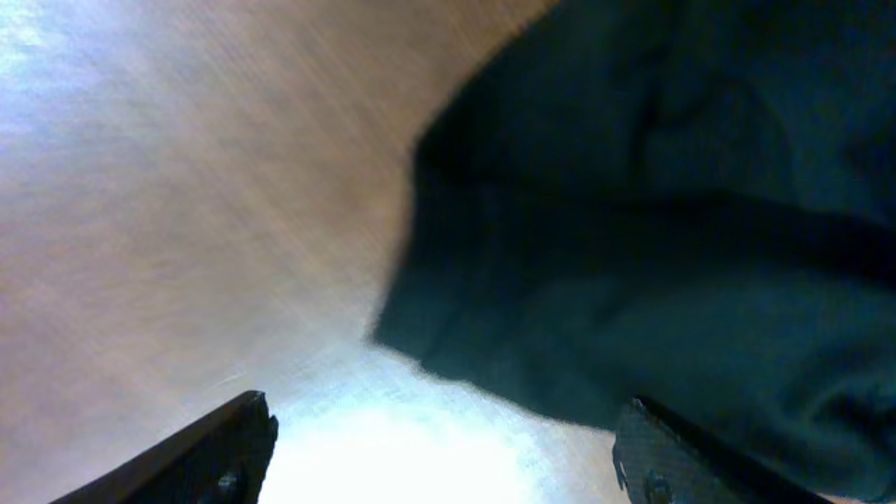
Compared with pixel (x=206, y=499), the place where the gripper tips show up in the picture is higher.
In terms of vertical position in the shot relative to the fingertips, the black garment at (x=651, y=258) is further up.
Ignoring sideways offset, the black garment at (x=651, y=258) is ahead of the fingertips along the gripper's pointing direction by 0.05 meters.
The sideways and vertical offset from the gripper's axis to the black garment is 0.06 meters to the right and 0.01 meters up.
